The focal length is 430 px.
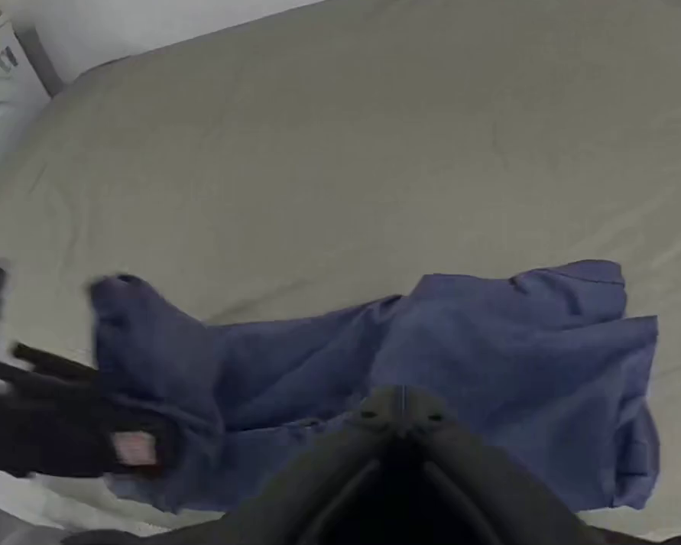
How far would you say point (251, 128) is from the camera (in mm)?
594

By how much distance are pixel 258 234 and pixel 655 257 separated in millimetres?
375

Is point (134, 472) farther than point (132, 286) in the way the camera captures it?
No

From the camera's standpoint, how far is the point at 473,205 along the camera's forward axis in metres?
0.385

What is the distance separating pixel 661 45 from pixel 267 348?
25.93 inches

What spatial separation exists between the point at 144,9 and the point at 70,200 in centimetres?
85.8

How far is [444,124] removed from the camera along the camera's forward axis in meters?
0.474

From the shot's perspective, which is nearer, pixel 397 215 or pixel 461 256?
pixel 461 256

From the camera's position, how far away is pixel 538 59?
0.515m

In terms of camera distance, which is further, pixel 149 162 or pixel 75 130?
pixel 75 130

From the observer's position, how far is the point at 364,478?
0.260 feet

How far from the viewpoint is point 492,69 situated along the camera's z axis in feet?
1.723

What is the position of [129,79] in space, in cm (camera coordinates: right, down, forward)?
(-57.2, -47.4, 98.8)

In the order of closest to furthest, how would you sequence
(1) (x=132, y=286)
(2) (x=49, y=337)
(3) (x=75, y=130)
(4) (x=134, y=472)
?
(4) (x=134, y=472) → (1) (x=132, y=286) → (2) (x=49, y=337) → (3) (x=75, y=130)

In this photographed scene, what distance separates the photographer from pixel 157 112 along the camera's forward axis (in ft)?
2.466

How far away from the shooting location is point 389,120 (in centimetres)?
51.0

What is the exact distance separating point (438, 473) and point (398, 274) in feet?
0.955

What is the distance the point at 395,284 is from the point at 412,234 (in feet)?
0.184

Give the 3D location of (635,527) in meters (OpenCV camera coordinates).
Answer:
(0.166, 0.164, 0.195)

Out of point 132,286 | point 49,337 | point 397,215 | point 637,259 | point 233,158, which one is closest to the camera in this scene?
point 132,286

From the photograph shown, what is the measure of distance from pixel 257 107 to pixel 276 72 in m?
0.130

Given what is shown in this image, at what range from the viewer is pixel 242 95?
685 millimetres

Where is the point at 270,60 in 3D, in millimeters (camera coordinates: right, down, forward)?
(-148, -405, 771)
